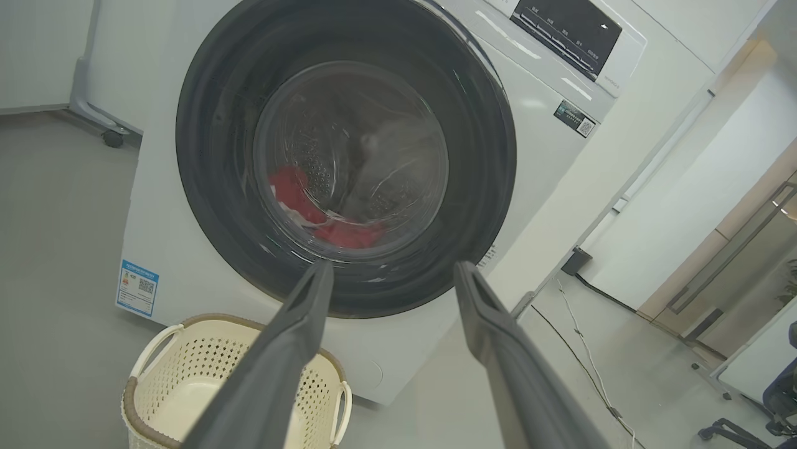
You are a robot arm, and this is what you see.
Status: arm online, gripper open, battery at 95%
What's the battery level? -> 95%
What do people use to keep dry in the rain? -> An umbrella or raincoat
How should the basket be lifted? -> By its side handles
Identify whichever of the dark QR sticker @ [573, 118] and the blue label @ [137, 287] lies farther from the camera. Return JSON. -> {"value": "blue label"}
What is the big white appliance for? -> Washing clothes
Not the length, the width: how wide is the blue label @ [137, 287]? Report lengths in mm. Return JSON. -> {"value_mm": 64}
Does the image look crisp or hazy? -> Slightly hazy
